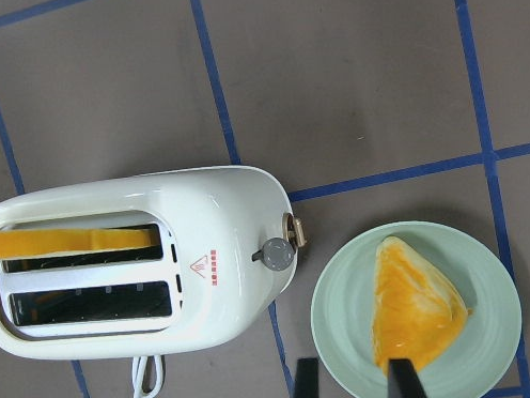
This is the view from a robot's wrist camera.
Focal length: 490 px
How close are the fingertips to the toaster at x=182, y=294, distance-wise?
about 22.2 cm

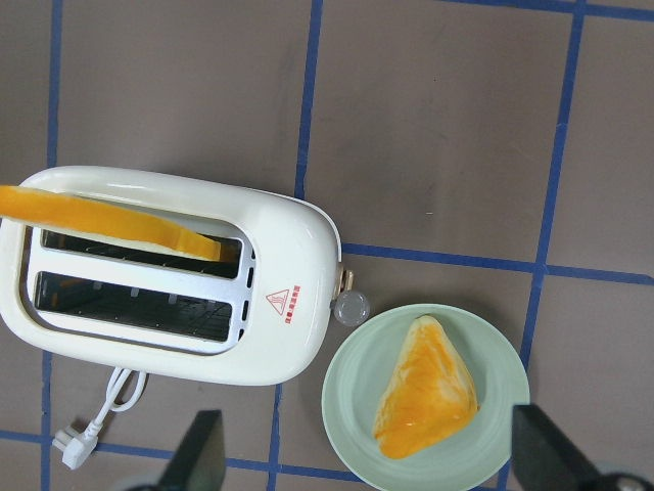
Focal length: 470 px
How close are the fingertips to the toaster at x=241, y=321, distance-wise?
about 16.4 cm

